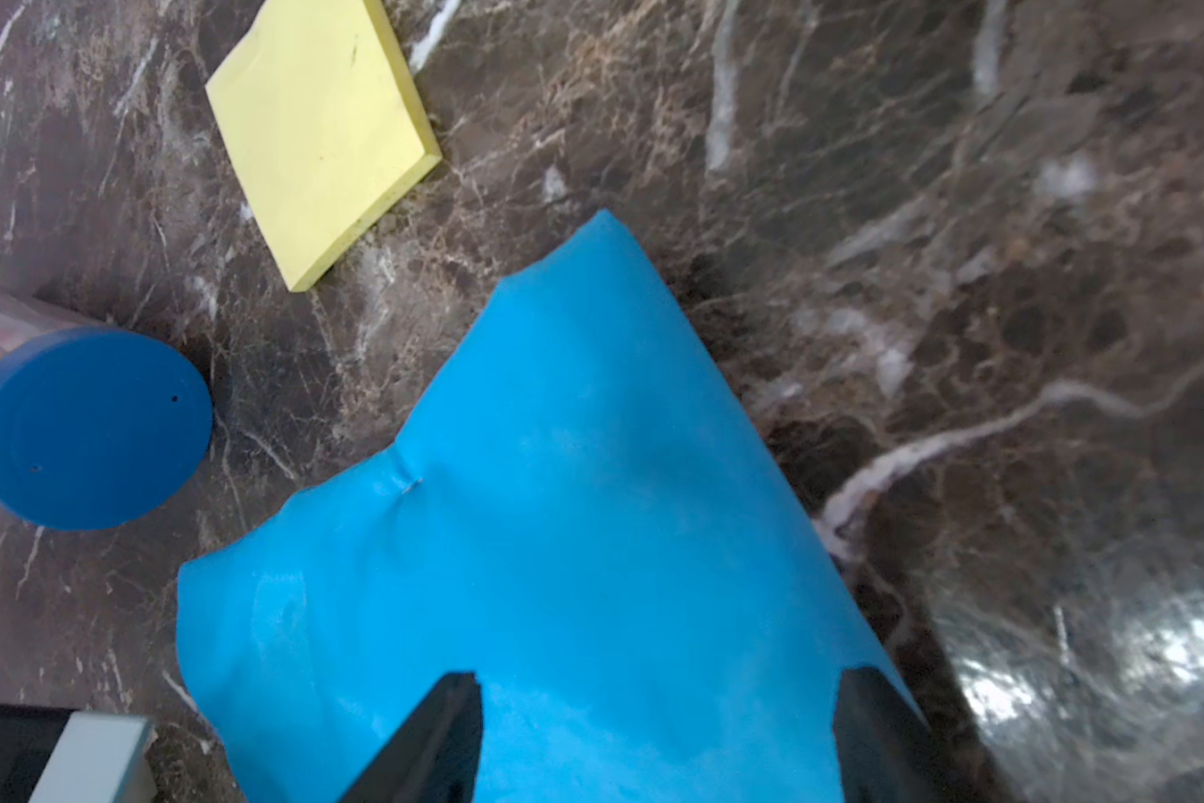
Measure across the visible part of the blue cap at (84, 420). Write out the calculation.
Physical size ≈ 6.8 cm
Opposite edges: (84, 327), (84, 529)
Apparent size = 529 - 327 = 202 px
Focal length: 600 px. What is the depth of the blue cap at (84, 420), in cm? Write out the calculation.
Distance from the camera = focal length * physical size / apparent size = 600 * 6.8 / 202 = 20.2 cm
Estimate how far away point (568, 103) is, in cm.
15.3
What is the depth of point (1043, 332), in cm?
10.9
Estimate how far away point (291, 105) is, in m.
0.191
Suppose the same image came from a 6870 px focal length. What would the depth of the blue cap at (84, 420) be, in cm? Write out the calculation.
Distance from the camera = focal length * physical size / apparent size = 6870 * 6.8 / 202 = 231.3 cm
